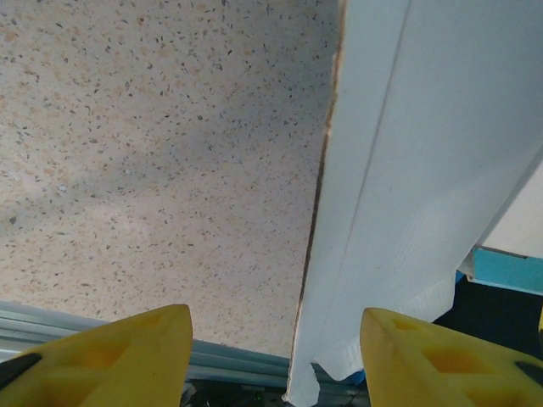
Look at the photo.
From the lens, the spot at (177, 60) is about 8.2 inches away.
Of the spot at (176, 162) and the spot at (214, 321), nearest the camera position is the spot at (176, 162).
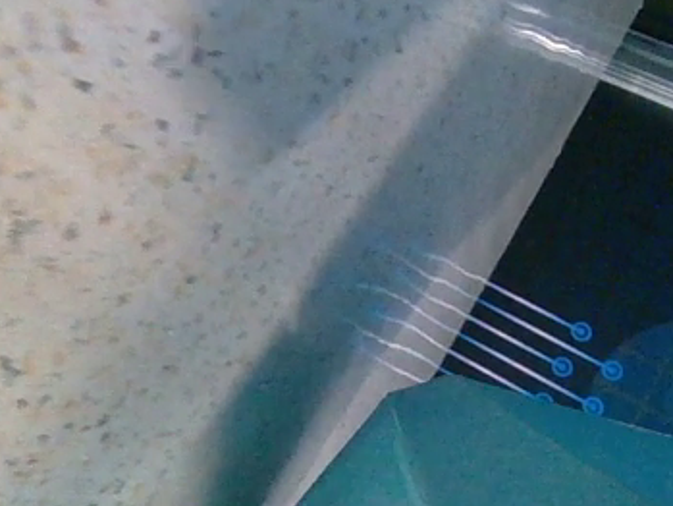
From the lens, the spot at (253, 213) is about 6.3 inches away.
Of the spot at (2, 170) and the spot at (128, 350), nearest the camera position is the spot at (2, 170).
